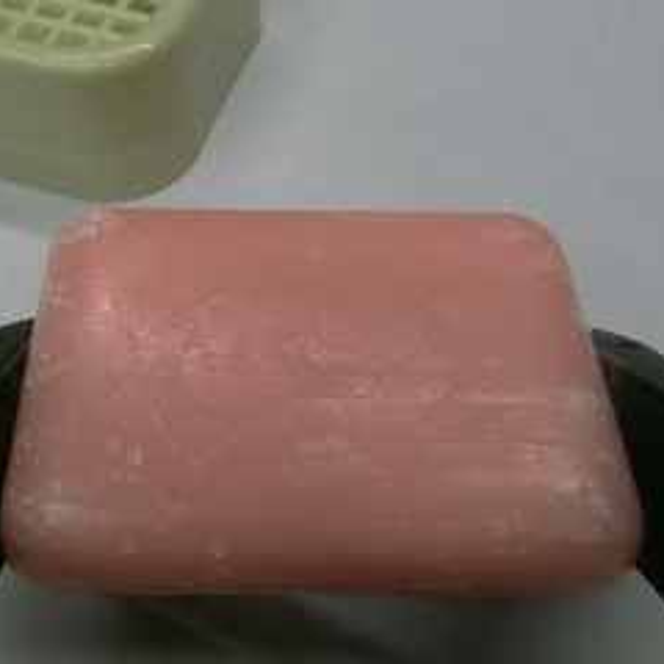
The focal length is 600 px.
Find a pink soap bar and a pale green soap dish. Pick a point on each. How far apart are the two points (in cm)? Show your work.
Pink soap bar: pixel (316, 419), depth ≈ 6.7 cm
Pale green soap dish: pixel (51, 92), depth ≈ 11.3 cm
Offset in the image plane ≈ 7.1 cm
Depth offset = 11.3 - 6.7 = 4.6 cm
Total distance = sqrt(offset in the image plane^2 + depth offset^2) = sqrt(7.1^2 + 4.6^2) = 8.5 cm
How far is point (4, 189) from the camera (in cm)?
13.6
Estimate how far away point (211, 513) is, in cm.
6.2
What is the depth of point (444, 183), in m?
0.138
